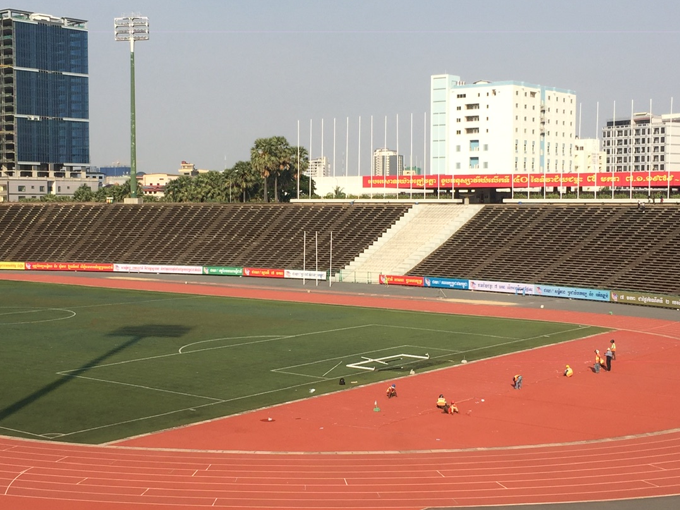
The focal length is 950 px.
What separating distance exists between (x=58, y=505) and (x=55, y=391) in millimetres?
15492

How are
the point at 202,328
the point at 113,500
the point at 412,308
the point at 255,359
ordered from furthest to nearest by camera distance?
the point at 412,308 → the point at 202,328 → the point at 255,359 → the point at 113,500

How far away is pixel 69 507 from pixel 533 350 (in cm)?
3411

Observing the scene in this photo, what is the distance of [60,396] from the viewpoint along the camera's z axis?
1578 inches

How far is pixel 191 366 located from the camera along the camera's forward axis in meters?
47.6

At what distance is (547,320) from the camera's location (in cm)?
6793

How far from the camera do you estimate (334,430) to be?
1401 inches

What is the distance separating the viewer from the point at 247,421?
3642 cm

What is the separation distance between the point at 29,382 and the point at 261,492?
19403 millimetres

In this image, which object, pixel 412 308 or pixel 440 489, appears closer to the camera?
pixel 440 489

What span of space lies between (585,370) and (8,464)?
1165 inches

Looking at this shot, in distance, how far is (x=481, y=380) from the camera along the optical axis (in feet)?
150

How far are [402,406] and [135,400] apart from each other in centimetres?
1119

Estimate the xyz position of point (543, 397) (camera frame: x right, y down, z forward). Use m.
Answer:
(8.75, 6.20, 42.05)

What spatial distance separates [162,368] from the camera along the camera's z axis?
4709cm

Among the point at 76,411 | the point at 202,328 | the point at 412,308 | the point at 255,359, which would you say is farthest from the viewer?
the point at 412,308

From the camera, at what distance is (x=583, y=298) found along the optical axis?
80690mm

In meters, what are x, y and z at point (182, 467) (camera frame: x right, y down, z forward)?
(-5.05, 6.81, 30.15)

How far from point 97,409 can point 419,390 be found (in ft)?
47.2

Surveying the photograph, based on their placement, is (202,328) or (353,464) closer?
(353,464)

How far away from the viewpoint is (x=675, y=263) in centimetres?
8173

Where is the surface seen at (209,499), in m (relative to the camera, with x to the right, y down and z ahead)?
(-3.77, 7.06, 27.21)
